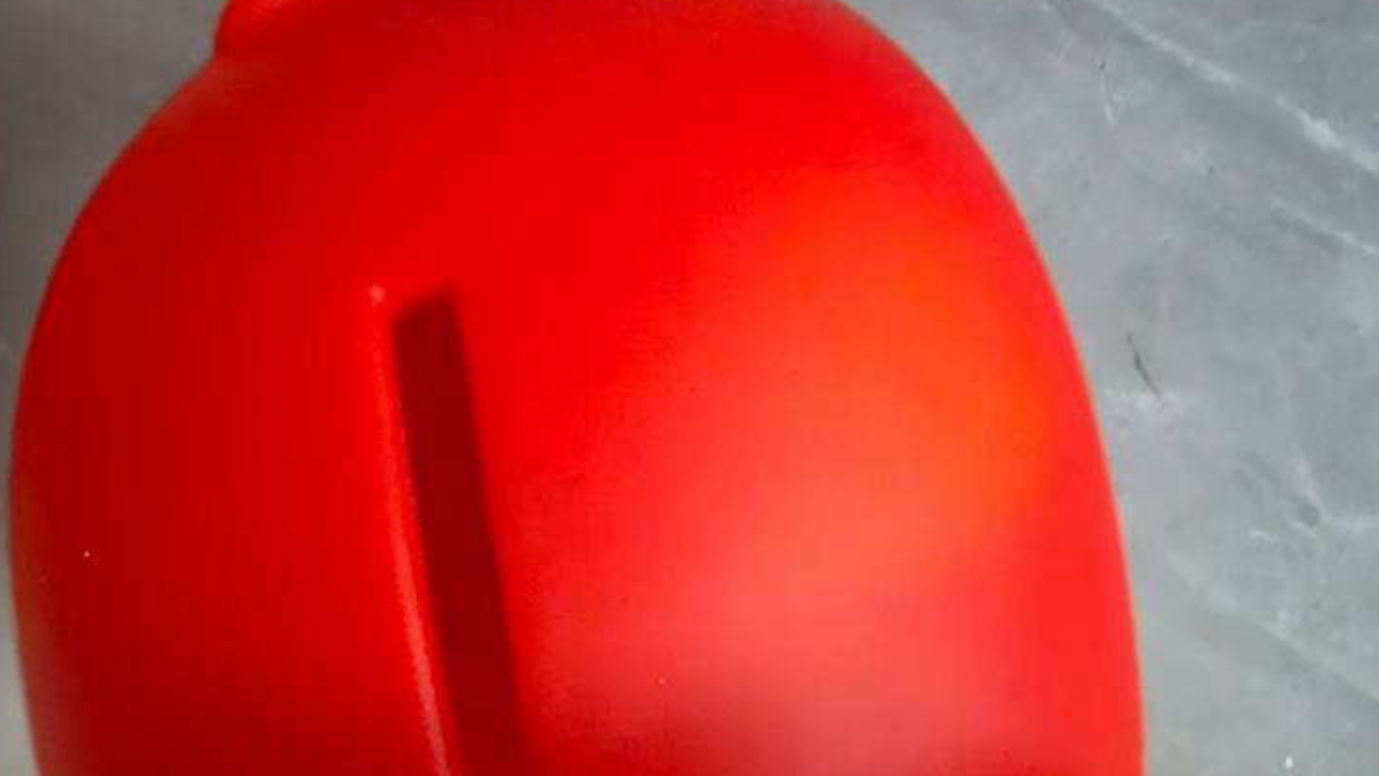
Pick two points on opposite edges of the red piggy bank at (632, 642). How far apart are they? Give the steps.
Physical size ≈ 8.2 cm
Endpoints: (19, 642), (1136, 642)
Apparent size = 1136 − 19 = 1117 px
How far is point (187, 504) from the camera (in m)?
0.085
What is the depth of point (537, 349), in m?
0.081
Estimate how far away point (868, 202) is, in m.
0.088
